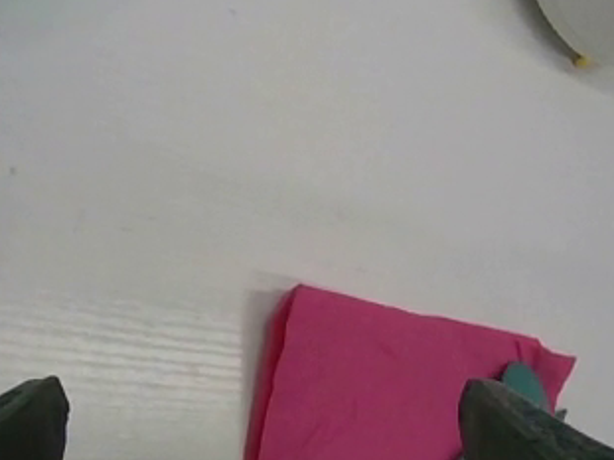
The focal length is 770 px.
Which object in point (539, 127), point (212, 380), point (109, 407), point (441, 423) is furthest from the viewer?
point (539, 127)

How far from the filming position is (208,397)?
0.298 m

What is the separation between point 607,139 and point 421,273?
7.92 inches

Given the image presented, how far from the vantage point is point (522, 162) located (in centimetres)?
44.8

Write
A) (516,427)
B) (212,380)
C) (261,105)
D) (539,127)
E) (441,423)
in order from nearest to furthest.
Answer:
(516,427) → (212,380) → (261,105) → (441,423) → (539,127)

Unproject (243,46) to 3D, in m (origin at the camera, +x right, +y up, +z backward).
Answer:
(-0.027, 0.078, -0.341)

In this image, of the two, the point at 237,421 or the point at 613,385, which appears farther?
the point at 613,385

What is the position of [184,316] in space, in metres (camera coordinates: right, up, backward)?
(-0.048, -0.034, -0.298)

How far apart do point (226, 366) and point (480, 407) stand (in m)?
0.181

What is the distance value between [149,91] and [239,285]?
0.276ft

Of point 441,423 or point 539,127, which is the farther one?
point 539,127

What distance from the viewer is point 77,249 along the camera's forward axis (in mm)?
277

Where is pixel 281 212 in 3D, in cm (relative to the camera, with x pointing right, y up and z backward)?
(-1.1, 0.7, -33.7)

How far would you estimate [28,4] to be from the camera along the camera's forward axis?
11.17 inches

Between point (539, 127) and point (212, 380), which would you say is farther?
point (539, 127)

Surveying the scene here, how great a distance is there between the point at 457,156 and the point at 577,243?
0.111 meters

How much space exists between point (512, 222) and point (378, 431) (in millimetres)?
154

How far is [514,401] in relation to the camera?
12.5 cm

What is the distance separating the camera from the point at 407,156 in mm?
391

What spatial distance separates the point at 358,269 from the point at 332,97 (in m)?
0.081

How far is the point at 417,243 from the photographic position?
384 millimetres

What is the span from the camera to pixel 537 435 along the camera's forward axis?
10.9 cm

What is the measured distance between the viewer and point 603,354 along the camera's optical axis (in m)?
0.466
